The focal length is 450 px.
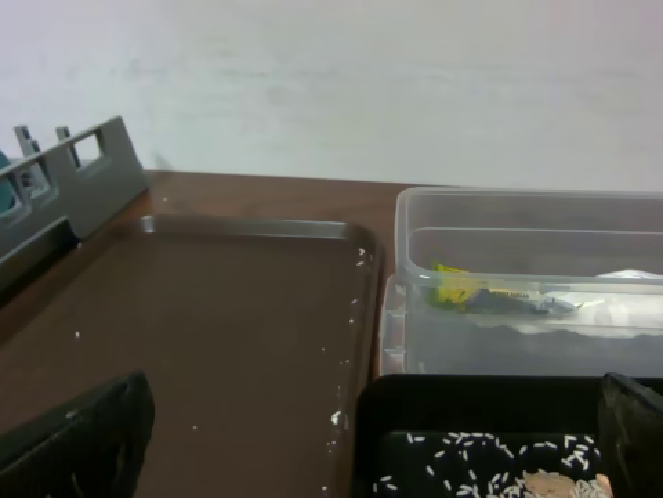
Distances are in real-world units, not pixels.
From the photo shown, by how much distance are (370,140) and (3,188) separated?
39.8 cm

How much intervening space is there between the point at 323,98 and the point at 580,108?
1.052ft

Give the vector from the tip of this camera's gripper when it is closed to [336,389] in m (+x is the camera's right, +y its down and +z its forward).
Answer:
(-0.004, 0.062, 0.215)

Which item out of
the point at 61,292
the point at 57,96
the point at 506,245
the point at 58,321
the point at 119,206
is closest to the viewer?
the point at 506,245

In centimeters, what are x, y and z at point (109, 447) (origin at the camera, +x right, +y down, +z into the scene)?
(-4.1, 3.6, 8.6)

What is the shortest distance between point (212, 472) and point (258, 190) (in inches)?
16.10

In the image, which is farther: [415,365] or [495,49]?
[495,49]

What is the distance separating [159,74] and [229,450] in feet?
1.693

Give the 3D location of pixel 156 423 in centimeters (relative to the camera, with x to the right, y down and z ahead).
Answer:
(-11.0, 11.1, 29.4)

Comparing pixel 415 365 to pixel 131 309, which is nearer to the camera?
pixel 415 365

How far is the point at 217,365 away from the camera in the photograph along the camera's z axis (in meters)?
0.335

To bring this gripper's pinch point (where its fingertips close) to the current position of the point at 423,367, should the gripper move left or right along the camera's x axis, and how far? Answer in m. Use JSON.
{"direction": "right", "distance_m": 0.056}

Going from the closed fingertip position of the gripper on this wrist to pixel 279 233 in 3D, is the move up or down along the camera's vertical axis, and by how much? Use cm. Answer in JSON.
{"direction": "up", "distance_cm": 5.2}

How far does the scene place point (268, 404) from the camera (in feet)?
0.990

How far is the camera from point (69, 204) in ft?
1.618

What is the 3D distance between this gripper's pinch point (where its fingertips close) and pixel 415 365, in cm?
22.4

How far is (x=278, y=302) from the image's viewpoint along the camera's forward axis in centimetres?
39.7

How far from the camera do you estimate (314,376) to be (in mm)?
321

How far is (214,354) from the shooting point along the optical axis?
345 mm

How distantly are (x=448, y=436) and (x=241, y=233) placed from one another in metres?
0.320

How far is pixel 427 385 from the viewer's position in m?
0.265

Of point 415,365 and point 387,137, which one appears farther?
point 387,137

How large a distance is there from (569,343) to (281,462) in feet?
0.659

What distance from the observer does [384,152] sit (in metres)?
0.602

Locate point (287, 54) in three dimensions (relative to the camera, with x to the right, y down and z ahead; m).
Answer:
(-0.053, -0.243, 0.563)

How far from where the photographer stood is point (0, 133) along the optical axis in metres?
0.710

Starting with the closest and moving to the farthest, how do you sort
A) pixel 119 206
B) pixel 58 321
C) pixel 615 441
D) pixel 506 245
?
pixel 615 441, pixel 506 245, pixel 58 321, pixel 119 206
